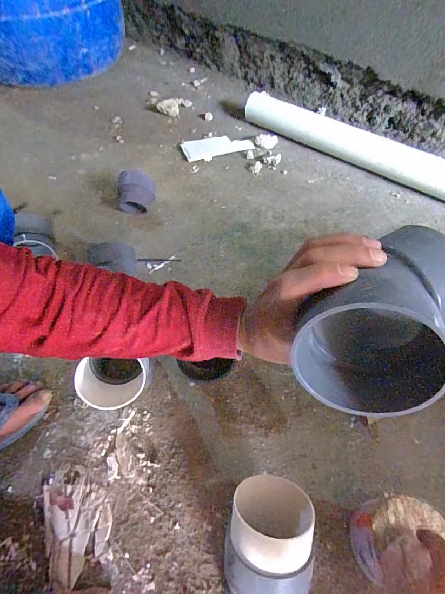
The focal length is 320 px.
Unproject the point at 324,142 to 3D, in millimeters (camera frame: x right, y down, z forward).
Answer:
(342, -515, 1048)

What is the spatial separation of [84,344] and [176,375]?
277mm

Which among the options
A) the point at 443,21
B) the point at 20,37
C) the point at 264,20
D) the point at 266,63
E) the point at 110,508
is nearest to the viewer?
the point at 110,508

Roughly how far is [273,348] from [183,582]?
1.223 feet

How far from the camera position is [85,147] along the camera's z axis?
1145 millimetres

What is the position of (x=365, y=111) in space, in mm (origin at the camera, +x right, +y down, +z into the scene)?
(497, -643, 1080)

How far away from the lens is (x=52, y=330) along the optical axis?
0.333m

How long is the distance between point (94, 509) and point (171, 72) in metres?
1.664

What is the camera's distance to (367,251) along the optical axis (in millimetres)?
221

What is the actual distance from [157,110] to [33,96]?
0.579m

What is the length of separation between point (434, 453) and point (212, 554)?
0.369 m

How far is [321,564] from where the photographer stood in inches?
16.84

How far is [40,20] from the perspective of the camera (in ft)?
4.367

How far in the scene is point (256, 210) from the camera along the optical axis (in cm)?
87.7

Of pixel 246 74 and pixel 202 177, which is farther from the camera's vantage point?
pixel 246 74

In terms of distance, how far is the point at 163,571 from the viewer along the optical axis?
433mm

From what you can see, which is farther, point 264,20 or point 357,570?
point 264,20

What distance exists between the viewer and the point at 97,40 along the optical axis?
1.366 meters

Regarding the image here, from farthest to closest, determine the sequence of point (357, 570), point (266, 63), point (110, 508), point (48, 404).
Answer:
1. point (266, 63)
2. point (48, 404)
3. point (110, 508)
4. point (357, 570)

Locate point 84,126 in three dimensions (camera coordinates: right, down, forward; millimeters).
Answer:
(-521, -645, 1226)

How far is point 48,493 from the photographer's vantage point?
485mm

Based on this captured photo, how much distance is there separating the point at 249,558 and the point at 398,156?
3.559 ft

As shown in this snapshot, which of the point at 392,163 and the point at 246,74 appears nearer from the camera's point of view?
the point at 392,163
